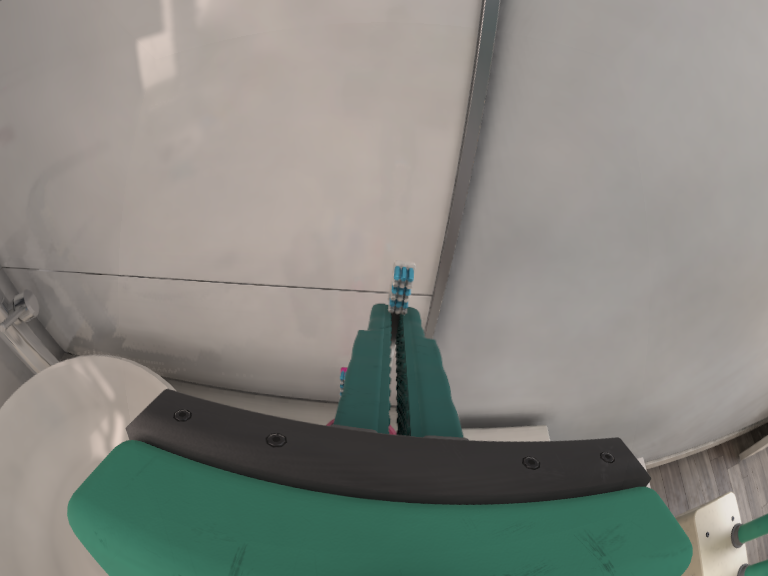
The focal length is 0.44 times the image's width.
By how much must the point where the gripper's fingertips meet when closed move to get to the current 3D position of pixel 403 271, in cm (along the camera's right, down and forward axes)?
(0.4, -3.0, -3.3)

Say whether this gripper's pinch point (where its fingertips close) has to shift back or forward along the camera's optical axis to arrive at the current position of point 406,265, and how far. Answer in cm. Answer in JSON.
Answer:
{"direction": "back", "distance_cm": 3.0}

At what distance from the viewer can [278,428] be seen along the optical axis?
0.230 ft

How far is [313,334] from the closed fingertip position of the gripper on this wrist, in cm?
14.7

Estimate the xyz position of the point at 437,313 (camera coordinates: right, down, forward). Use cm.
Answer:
(4.7, 2.3, 29.7)

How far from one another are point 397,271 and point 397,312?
0.079ft

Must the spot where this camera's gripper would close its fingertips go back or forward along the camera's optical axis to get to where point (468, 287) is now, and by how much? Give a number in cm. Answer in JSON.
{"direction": "forward", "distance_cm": 8.4}

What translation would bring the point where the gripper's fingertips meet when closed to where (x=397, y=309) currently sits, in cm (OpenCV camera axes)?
(0.1, -1.0, -2.4)

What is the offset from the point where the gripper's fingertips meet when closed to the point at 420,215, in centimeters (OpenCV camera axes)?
(2.0, -7.2, 2.4)

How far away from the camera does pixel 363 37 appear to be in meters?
0.149

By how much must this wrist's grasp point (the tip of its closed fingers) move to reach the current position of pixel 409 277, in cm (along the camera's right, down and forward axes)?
(0.7, -2.7, -3.7)

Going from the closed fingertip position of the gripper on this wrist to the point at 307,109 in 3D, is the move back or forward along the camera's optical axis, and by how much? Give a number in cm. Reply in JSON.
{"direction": "back", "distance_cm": 2.8}

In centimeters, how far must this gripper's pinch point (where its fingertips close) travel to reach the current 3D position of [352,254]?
7.6

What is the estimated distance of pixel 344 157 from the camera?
20.2 cm

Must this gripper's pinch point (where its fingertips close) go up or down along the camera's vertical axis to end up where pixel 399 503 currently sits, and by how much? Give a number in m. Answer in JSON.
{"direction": "down", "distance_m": 0.019}

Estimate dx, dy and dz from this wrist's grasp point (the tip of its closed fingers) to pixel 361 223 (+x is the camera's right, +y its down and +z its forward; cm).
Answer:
(-2.2, -6.8, 3.0)

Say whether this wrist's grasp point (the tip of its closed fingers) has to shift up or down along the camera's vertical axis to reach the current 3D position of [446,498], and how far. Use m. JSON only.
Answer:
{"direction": "down", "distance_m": 0.019}

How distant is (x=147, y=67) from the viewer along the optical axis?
0.149m
